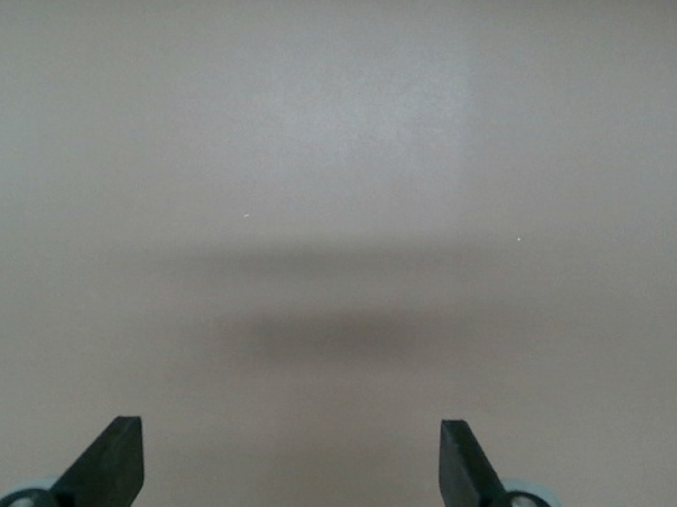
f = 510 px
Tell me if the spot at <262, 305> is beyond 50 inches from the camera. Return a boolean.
false
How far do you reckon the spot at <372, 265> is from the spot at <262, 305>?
4.7 inches
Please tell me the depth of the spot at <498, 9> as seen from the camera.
18.7 inches
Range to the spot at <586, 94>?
19.1 inches
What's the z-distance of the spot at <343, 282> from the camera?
20.2 inches
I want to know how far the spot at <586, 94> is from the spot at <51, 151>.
20.9 inches
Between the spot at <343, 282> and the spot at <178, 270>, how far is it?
6.7 inches
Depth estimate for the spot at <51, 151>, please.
19.6 inches
